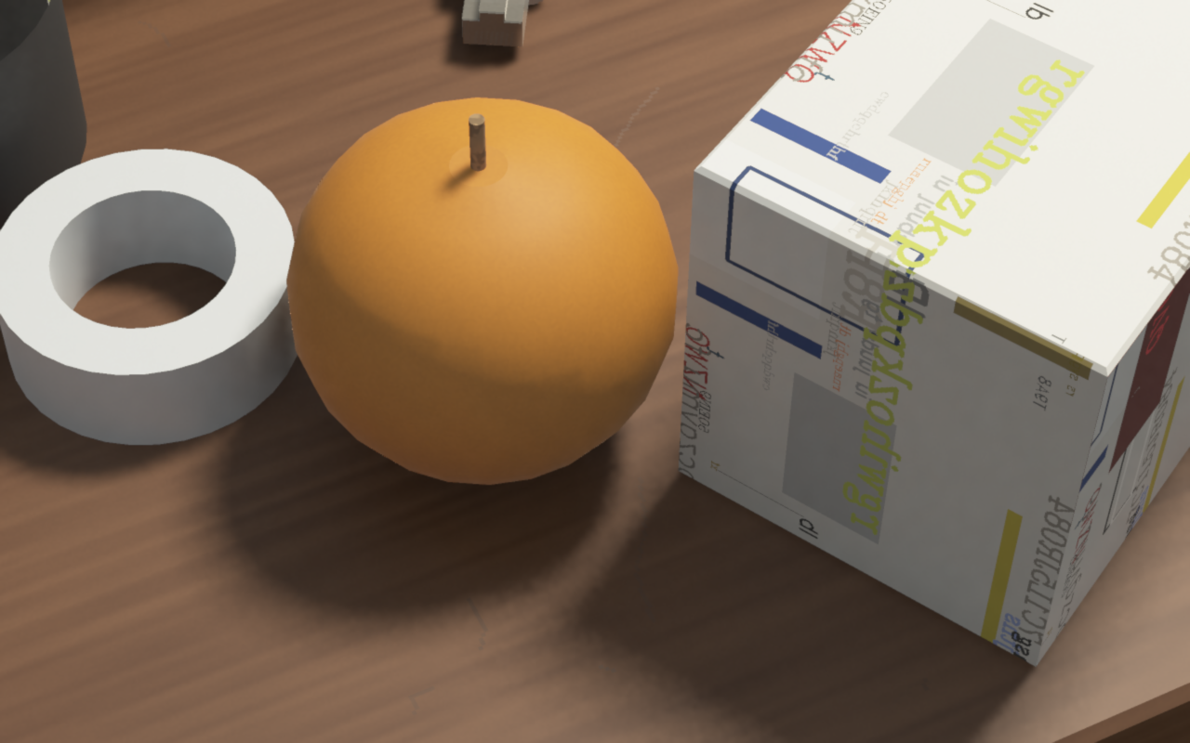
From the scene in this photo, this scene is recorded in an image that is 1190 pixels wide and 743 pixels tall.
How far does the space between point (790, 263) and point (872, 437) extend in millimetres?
34

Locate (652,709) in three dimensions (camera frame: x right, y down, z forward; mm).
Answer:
(9, 54, 419)

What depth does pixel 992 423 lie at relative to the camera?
1.277ft

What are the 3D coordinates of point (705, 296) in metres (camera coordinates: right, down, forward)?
(0.017, -0.012, 0.411)

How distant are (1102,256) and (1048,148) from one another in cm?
2.2

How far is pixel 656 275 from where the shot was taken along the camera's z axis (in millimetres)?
421

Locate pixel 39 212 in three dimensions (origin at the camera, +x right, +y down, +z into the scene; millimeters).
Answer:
(-97, -28, 461)

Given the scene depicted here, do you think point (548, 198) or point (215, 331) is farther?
point (215, 331)

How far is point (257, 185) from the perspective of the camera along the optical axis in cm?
46.5

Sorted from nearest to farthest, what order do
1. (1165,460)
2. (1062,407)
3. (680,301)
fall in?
1. (1062,407)
2. (1165,460)
3. (680,301)

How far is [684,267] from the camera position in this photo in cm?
47.9

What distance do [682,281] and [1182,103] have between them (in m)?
0.109

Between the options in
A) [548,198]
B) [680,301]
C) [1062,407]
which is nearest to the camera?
[1062,407]

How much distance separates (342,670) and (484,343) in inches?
2.37

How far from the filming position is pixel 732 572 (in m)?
0.436

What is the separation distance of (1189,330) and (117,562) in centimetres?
17.7

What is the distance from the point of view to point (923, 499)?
0.412 metres

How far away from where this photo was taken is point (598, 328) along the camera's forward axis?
411mm

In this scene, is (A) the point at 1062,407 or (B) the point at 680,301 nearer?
(A) the point at 1062,407

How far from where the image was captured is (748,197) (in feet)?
1.274

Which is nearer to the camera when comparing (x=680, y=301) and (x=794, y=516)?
(x=794, y=516)

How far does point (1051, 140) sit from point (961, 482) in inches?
2.11

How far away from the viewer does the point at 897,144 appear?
394 mm
